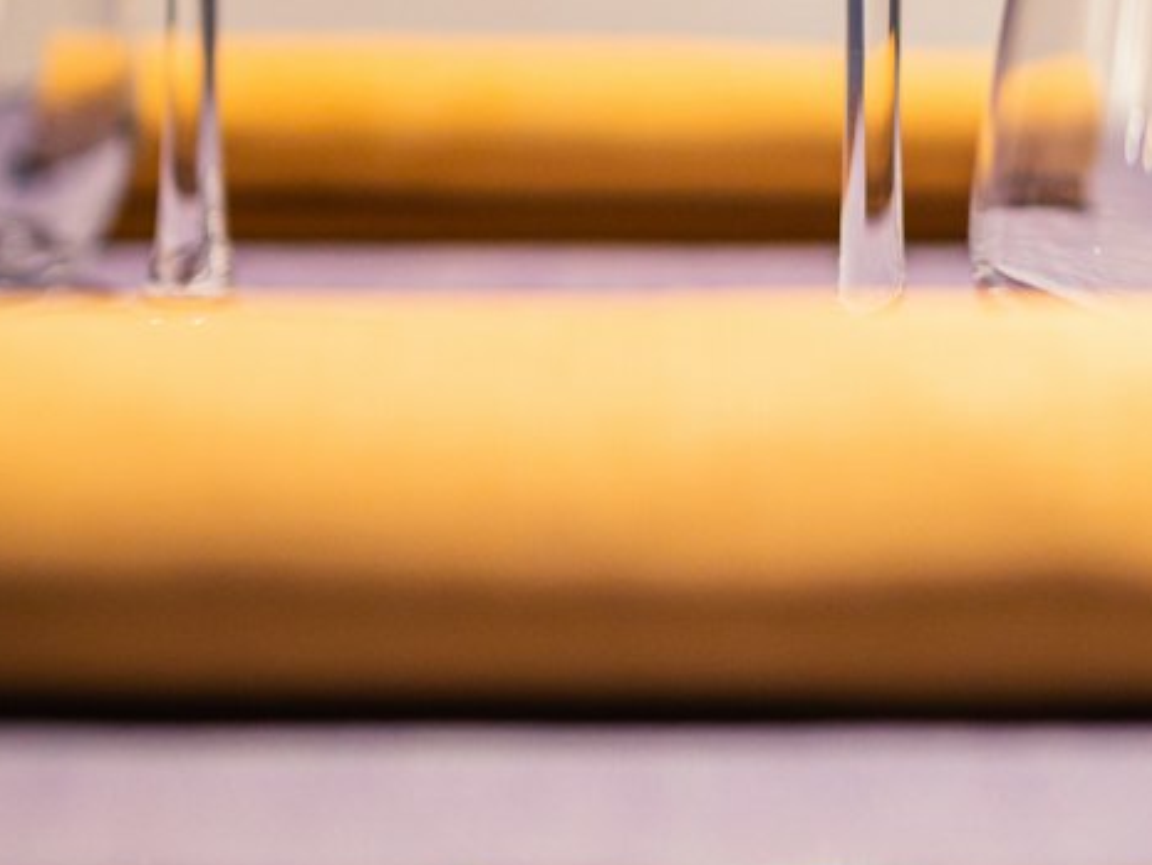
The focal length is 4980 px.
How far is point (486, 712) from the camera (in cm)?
61.5
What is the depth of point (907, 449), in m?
0.608
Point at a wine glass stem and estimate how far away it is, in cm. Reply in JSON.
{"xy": [194, 55], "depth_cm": 77.8}
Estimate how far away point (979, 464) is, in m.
0.606
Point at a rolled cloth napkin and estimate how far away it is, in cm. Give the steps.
Position in the image: (563, 135)
Edge pixels: (58, 105), (969, 142)
Size in pixels = √((969 - 58)² + (142 - 105)²) = 912 px
Physical size ≈ 18.1 cm
Depth = focal length · physical size / size in pixels = 4980 · 18.1 / 912 = 98.8 cm
